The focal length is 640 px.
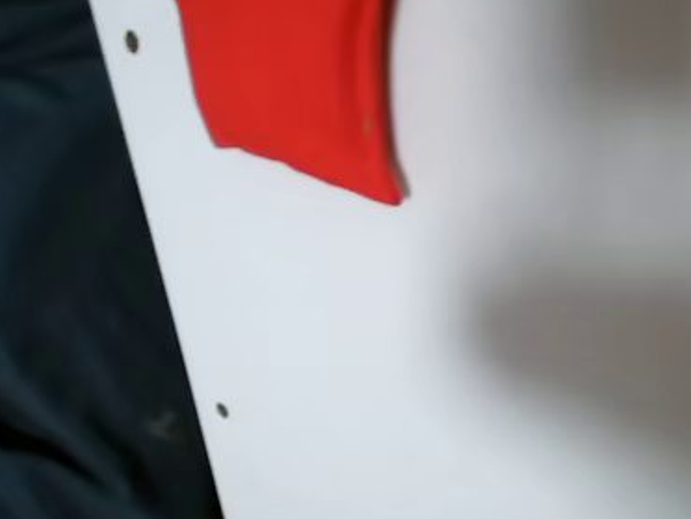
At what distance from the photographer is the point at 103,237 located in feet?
1.201

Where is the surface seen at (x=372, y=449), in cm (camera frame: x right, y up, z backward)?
(1.0, -7.1, -23.9)

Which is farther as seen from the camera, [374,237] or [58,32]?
[58,32]

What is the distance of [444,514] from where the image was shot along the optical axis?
22.8cm

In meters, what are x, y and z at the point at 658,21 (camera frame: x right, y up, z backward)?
(0.065, 0.050, -0.140)

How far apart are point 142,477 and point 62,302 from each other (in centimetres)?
13.3

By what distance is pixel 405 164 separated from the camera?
18.9cm

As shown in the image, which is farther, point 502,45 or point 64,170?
point 64,170

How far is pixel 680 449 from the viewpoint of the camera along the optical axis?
6.59 inches

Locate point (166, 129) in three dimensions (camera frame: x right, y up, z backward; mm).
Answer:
(-69, 50, -247)

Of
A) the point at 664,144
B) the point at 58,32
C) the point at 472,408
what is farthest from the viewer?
the point at 58,32

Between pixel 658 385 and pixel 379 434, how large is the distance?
0.331ft

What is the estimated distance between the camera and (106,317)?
384 millimetres

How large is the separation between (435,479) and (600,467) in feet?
0.199

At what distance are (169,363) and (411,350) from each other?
9.28 inches

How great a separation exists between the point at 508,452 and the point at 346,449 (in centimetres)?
7.1

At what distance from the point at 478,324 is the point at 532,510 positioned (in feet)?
0.212

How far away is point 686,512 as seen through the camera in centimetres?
17.2

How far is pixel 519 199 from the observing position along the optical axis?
0.172 m

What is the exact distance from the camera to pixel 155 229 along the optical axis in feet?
0.903

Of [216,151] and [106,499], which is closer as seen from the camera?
[216,151]

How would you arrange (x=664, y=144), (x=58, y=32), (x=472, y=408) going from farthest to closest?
(x=58, y=32)
(x=472, y=408)
(x=664, y=144)

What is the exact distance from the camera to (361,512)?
25.7 cm
